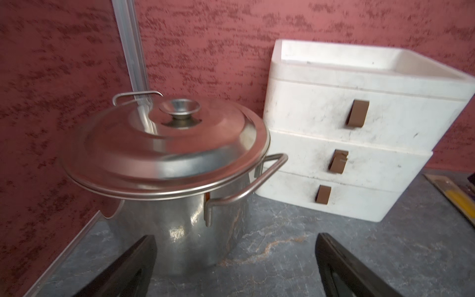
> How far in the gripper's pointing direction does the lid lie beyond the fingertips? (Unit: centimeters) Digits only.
9.5
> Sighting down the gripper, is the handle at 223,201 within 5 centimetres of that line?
Yes
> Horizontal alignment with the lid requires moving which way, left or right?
left
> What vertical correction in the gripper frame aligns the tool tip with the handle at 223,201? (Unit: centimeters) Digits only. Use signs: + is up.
-2.2
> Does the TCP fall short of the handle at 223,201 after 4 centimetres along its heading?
Yes
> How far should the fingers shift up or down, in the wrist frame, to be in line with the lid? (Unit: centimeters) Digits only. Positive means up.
0.8
